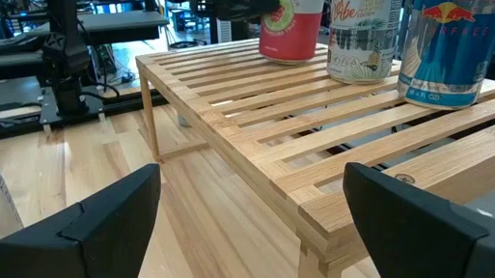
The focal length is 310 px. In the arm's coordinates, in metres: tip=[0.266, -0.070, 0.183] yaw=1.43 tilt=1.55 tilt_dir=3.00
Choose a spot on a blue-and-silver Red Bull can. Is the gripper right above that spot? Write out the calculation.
Blue-and-silver Red Bull can: at (453, 23)
Going straight down, the gripper lands at: (256, 240)
Offset right in the image ≈ 0.138 m
Offset up in the image ≈ 0.110 m
Image right, in the arm's axes = (cos(yaw), sin(yaw)) = (cos(1.43), sin(1.43)) = (0.140, 0.990)
Image up, in the arm's axes = (-sin(yaw), cos(yaw)) = (-0.990, 0.140)
Move = offset right × image right + offset up × image up = 0.138 × (0.140, 0.990) + 0.110 × (-0.990, 0.140) = (-0.090, 0.152) m
Goal = tip + move = (0.266, -0.070) + (-0.090, 0.152) = (0.176, 0.082) m
Distance to move = √((-0.090)² + 0.152²) = 0.177 m
Lined up (within 0.02 m)? 0.177 ≥ 0.02, so no
